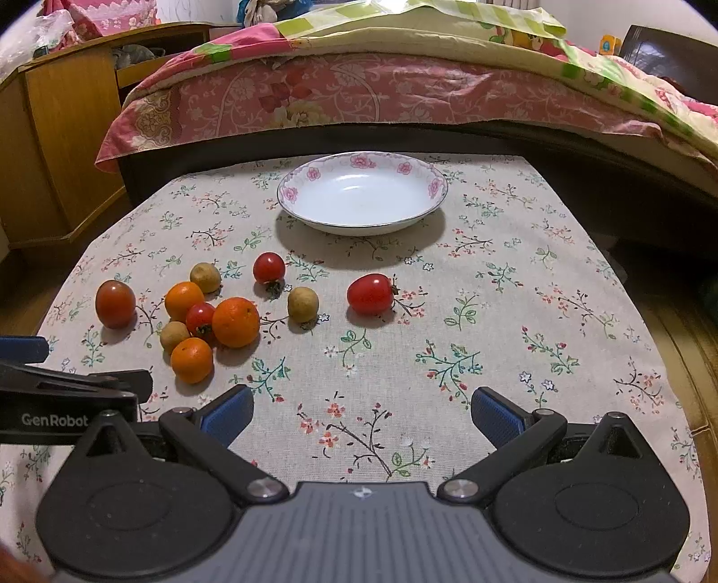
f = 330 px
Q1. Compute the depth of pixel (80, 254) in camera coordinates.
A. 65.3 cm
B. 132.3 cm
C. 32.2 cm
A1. A

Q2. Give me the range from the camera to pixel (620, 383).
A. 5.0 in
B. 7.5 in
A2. B

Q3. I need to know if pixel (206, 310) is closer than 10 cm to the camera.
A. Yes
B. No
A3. B

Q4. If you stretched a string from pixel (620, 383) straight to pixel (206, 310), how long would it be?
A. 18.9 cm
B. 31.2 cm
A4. B

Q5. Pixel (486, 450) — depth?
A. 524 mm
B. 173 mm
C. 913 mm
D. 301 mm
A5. B

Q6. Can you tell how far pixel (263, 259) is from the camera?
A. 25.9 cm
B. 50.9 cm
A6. A

